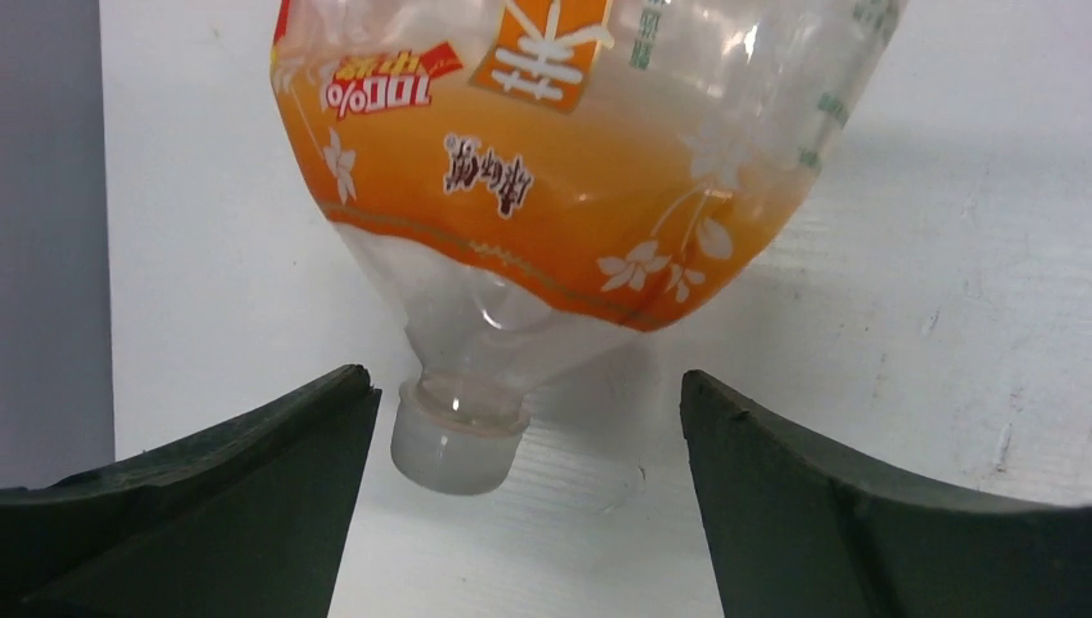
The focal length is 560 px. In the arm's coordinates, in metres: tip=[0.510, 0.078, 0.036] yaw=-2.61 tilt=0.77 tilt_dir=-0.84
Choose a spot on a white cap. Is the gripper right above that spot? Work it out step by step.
White cap: pixel (452, 456)
Going straight down, the gripper lands at: (523, 379)
Gap right in the picture: about -0.010 m
Gap up in the picture: about -0.011 m
Picture right, in the arm's axes = (cos(yaw), sin(yaw)) = (cos(-2.61), sin(-2.61)) = (-0.862, -0.507)
Picture up, in the arm's axes = (-sin(yaw), cos(yaw)) = (0.507, -0.862)
Move = gap right * picture right + gap up * picture up = -0.010 * (-0.862, -0.507) + (-0.011) * (0.507, -0.862) = (0.003, 0.015) m
New position = tip + move = (0.510, 0.078) + (0.003, 0.015) = (0.513, 0.093) m
Distance to move = sqrt(0.003^2 + 0.015^2) = 0.015 m
Lined up (within 0.02 m)? 0.015 < 0.02, so yes
